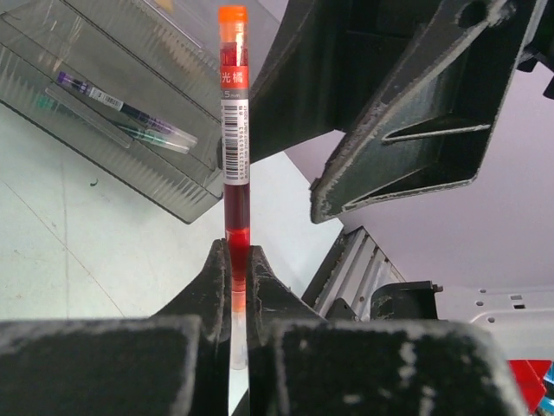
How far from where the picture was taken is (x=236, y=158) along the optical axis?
12.7 centimetres

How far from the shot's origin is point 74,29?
0.311 metres

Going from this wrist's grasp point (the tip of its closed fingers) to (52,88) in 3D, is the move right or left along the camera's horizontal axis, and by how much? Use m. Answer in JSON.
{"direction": "left", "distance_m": 0.146}

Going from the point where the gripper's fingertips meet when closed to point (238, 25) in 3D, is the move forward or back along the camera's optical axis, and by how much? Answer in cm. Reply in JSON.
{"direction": "back", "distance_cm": 3.2}

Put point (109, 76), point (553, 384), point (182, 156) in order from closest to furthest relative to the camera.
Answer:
point (109, 76), point (182, 156), point (553, 384)

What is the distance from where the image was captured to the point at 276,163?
0.628 metres

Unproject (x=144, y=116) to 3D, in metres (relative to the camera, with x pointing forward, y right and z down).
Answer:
(0.356, -0.131, -0.090)

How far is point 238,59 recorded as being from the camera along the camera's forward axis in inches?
4.67

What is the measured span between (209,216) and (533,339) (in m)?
0.336

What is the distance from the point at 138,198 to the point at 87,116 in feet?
0.445

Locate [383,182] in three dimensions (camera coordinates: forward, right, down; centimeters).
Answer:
(14.3, 4.0, -1.0)

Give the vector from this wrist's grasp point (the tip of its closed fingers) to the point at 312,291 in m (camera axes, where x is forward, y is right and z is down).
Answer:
(0.374, 0.062, 0.098)

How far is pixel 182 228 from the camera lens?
1.336 ft

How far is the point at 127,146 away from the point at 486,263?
626 mm

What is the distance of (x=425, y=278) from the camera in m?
0.716

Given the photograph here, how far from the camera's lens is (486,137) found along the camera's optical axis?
0.491ft

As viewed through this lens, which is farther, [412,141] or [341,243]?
[341,243]

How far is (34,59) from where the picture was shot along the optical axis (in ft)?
1.076

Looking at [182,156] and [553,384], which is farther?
[553,384]

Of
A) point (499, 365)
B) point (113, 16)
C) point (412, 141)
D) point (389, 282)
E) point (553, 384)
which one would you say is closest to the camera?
point (499, 365)

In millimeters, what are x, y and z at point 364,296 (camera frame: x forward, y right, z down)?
(591, 135, 138)

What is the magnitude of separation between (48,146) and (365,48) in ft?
1.014

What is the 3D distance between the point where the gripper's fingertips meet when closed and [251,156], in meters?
0.045

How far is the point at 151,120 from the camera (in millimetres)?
361

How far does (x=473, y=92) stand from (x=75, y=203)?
32.2 cm

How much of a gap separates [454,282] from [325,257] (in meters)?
0.274

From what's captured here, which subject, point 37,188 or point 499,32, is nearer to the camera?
point 499,32
